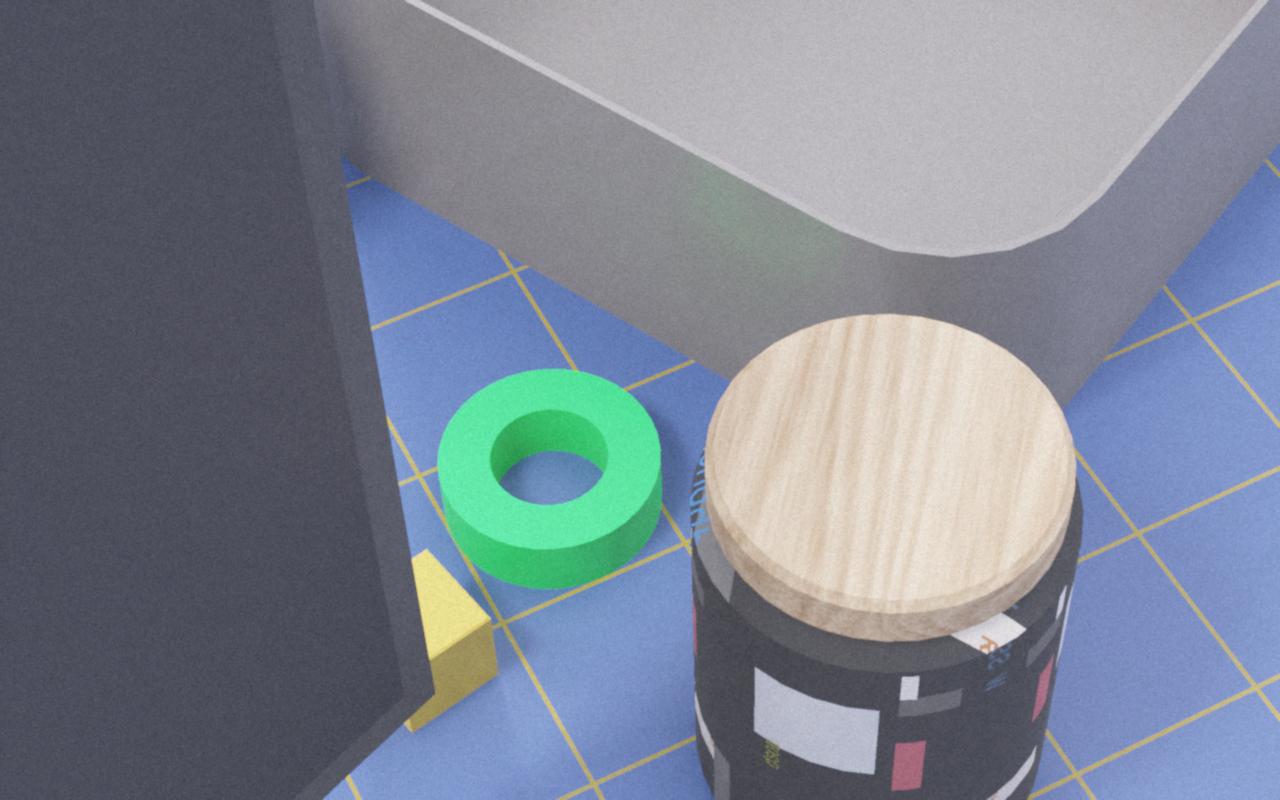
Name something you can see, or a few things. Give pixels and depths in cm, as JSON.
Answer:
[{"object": "jar", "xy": [881, 567], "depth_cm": 54.8}]

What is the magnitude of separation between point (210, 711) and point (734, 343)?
0.804ft

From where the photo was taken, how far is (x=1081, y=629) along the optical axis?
0.683 meters

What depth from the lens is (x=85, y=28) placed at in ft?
1.254

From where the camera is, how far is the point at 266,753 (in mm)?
545

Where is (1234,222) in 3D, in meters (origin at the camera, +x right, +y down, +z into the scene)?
(0.175, -0.052, 0.767)

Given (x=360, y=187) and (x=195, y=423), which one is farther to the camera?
(x=360, y=187)

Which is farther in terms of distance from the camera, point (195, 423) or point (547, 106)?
point (547, 106)

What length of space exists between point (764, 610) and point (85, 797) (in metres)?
0.151

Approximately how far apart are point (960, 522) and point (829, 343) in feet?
0.183

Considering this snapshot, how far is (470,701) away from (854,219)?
19.3 centimetres

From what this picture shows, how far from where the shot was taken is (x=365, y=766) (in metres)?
0.664

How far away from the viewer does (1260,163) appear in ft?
2.554

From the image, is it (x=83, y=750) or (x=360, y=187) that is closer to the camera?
(x=83, y=750)

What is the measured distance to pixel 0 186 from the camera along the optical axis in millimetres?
386

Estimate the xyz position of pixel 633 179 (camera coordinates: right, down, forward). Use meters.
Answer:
(-0.002, -0.059, 0.698)

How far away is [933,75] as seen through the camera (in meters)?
0.803

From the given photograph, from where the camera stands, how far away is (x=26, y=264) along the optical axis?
15.76 inches
